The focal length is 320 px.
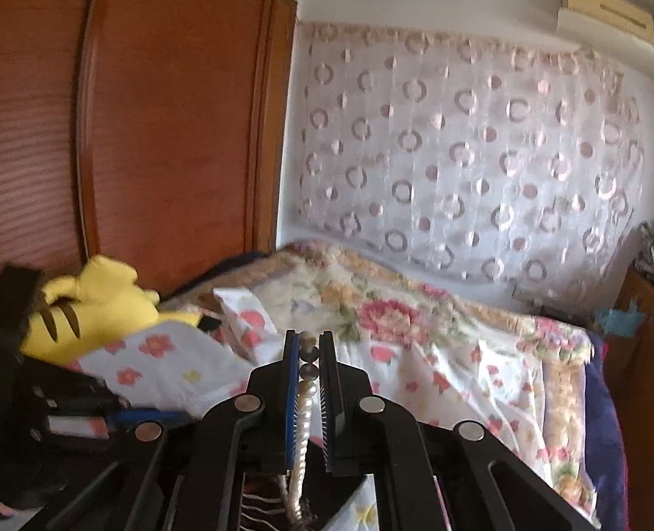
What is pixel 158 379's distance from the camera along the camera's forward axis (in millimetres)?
351

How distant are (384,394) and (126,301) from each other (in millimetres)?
657

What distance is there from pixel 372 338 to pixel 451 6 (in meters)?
1.952

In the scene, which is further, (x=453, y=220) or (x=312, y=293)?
(x=453, y=220)

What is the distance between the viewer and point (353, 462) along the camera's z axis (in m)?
0.069

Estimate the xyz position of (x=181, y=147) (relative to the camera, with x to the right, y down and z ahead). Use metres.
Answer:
(-0.463, -0.379, 0.902)

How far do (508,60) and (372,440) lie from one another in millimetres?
2038

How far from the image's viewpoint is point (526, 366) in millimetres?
845

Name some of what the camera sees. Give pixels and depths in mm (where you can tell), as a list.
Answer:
- bed [414,328]: 1013 mm
- pearl necklace [303,426]
- yellow plush toy [103,297]: 591 mm

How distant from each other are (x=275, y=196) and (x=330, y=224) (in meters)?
0.464

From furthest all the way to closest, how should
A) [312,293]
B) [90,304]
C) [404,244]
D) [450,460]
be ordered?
[404,244] > [312,293] > [90,304] > [450,460]

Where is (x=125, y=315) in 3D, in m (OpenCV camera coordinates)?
(-0.456, 0.116, 0.618)

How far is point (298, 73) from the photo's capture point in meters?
1.959

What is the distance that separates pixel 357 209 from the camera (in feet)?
6.906

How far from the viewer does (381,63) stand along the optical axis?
1696mm

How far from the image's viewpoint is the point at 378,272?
1.337 m

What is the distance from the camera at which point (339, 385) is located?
0.090m

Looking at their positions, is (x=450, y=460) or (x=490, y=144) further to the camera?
(x=490, y=144)
